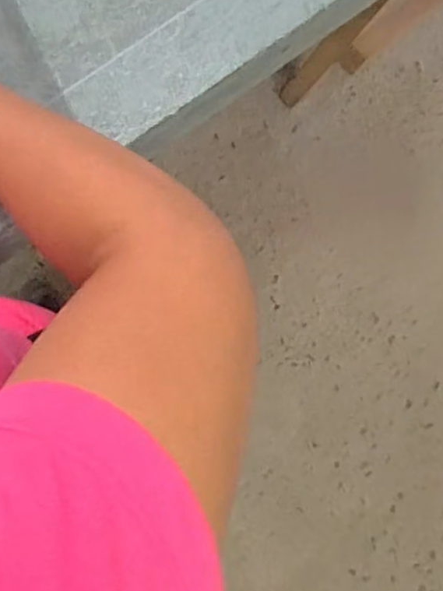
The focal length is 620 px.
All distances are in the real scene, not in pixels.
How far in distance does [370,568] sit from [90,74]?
117.0 cm

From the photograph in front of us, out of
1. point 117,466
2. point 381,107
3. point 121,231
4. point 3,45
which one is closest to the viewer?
point 117,466

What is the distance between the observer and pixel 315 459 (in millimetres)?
1343

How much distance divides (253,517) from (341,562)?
0.179 metres

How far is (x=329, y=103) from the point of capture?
4.331ft

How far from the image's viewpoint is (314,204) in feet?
4.356

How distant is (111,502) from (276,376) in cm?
118.5

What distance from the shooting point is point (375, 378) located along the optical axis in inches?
52.54

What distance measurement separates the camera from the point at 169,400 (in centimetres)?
20.8

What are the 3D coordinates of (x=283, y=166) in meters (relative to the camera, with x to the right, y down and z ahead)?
(0.131, -0.284, 1.325)

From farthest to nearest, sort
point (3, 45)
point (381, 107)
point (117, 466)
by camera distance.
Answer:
1. point (381, 107)
2. point (3, 45)
3. point (117, 466)

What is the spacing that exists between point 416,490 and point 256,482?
0.308 m

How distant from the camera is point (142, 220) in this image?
10.36 inches

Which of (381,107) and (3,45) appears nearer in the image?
(3,45)

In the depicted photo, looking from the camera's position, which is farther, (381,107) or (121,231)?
(381,107)

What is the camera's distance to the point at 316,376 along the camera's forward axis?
133.4 cm

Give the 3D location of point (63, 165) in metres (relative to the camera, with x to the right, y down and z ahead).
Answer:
(-0.074, -0.061, 0.280)

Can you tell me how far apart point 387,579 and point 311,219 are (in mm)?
685

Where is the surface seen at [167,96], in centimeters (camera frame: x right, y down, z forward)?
(-4.2, -15.5, 45.9)

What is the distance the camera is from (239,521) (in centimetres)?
133.7

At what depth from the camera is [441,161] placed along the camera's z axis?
1335mm

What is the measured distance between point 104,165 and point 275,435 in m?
1.118

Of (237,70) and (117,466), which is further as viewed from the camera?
(237,70)
